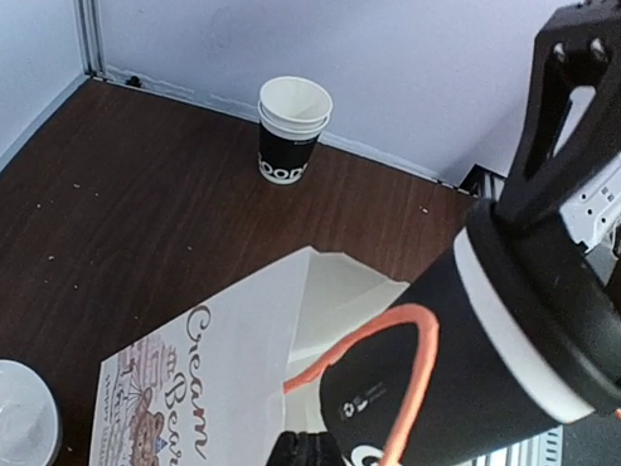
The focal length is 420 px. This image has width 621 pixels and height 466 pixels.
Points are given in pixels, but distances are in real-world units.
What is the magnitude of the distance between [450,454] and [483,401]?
31mm

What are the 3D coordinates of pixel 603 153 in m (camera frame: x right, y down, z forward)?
(0.082, -0.022, 0.098)

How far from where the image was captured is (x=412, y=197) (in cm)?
61.3

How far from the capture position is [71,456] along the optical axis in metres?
0.327

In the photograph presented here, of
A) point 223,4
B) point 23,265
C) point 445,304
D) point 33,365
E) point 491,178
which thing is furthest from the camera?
point 491,178

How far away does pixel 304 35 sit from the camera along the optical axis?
0.575 metres

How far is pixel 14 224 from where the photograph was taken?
45.2 cm

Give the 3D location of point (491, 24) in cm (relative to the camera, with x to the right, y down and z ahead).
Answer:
(24.5, -27.9, 48.9)

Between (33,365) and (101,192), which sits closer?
(33,365)

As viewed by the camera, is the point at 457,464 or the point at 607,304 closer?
the point at 607,304

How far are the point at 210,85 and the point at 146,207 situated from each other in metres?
0.279

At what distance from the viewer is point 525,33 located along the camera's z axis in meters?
0.484

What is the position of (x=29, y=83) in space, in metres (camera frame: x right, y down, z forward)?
(-0.434, -0.231, 0.529)

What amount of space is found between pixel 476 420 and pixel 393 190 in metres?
0.518

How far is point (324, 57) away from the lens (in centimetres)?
59.7

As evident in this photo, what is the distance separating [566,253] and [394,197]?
0.510 meters

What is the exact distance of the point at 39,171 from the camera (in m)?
0.506

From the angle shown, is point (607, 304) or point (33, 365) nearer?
point (607, 304)

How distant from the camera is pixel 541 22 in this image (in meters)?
0.463

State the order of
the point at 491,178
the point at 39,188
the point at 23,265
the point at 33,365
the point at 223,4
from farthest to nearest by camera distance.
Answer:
the point at 491,178 > the point at 223,4 > the point at 39,188 > the point at 23,265 > the point at 33,365

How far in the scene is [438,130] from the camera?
64.9 centimetres

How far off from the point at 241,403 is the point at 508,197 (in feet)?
0.399

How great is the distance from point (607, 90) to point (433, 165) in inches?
24.99
